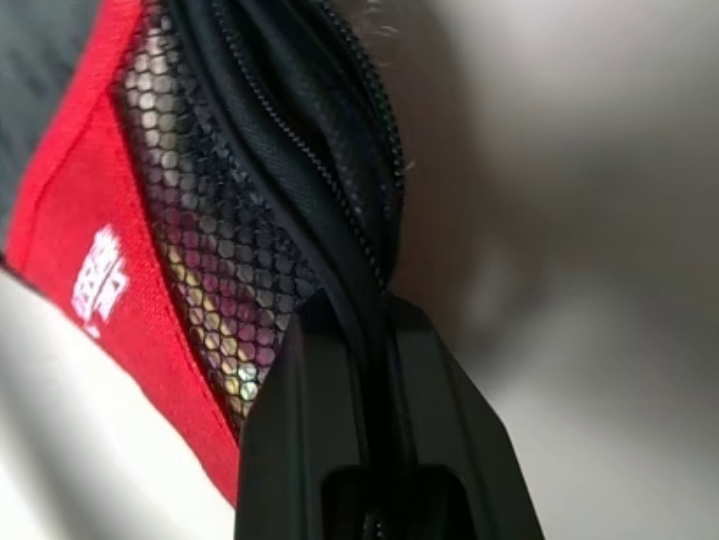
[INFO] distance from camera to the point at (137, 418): 28 centimeters
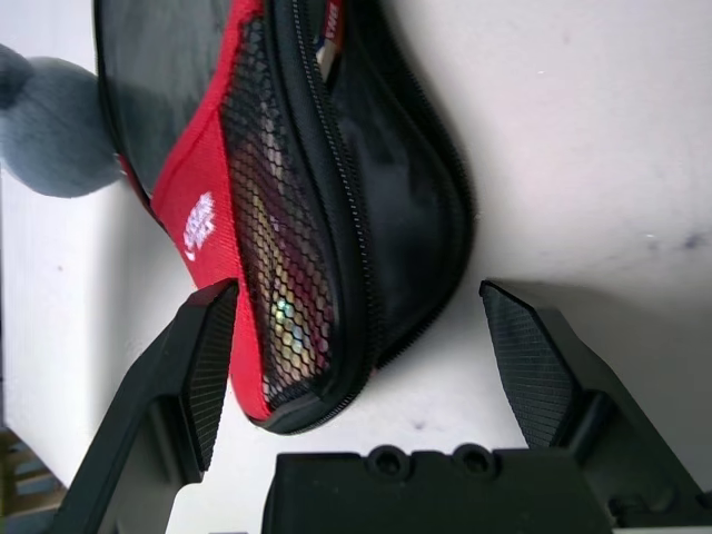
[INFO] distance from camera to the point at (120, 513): 6 centimeters
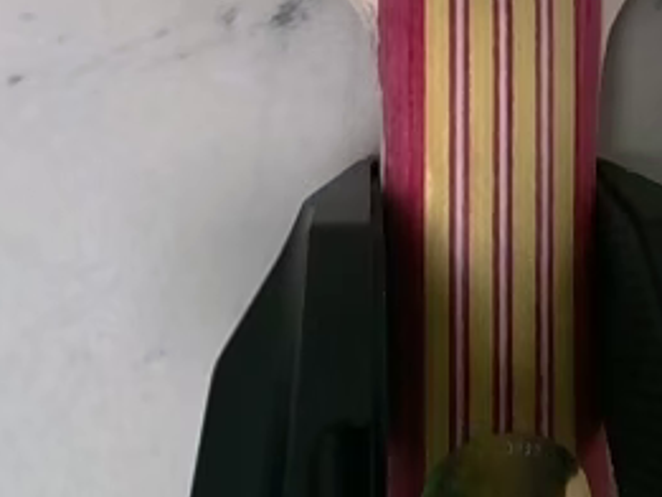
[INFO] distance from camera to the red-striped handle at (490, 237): 11 centimeters
